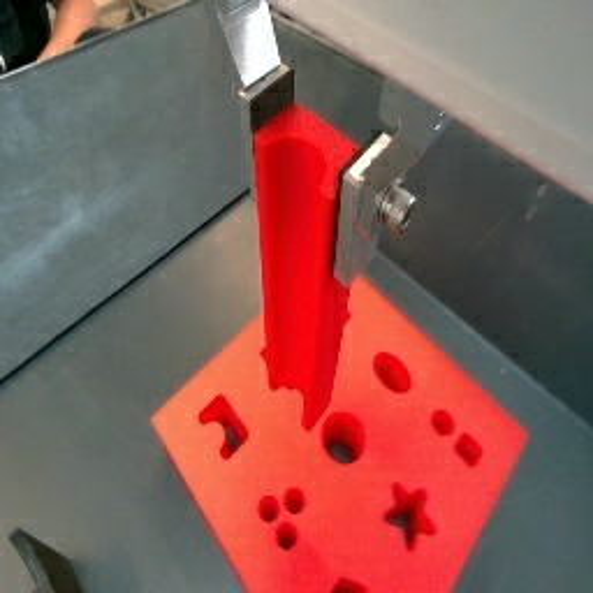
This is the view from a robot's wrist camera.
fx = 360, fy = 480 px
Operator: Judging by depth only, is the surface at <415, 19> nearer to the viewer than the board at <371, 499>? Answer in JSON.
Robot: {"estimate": true}
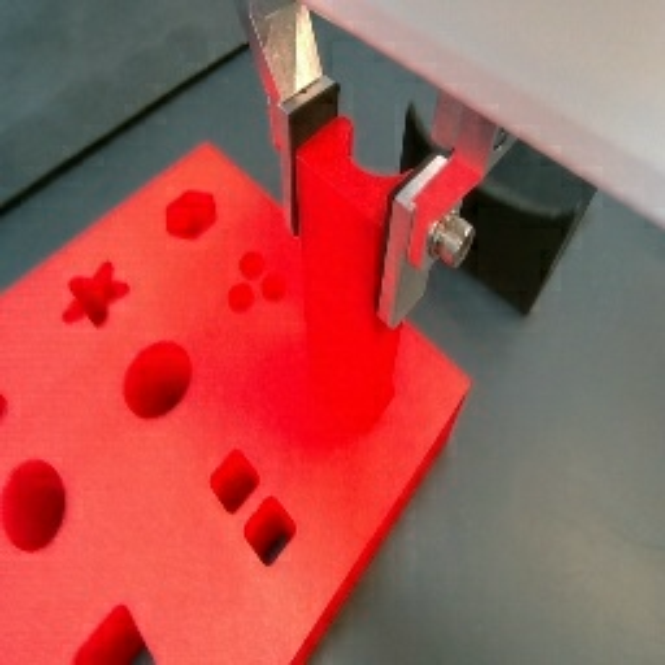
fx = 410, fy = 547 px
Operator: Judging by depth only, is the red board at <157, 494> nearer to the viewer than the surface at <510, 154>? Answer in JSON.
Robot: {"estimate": true}
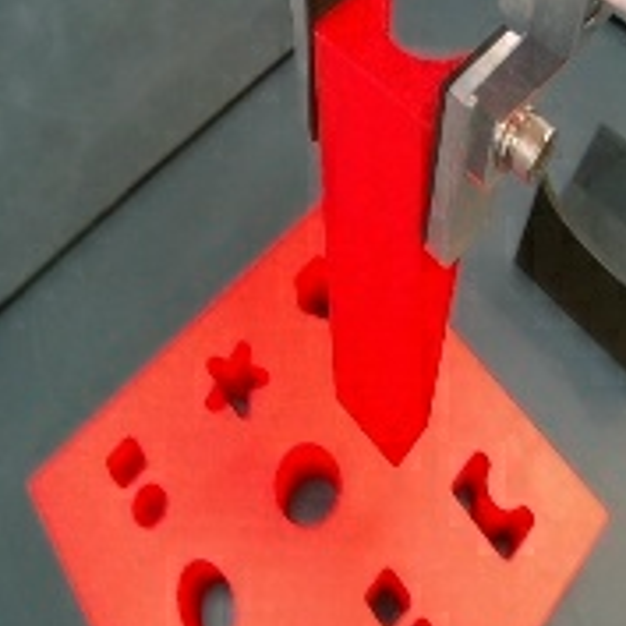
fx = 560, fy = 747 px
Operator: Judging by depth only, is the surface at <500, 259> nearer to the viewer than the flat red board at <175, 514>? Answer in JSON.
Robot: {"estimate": false}
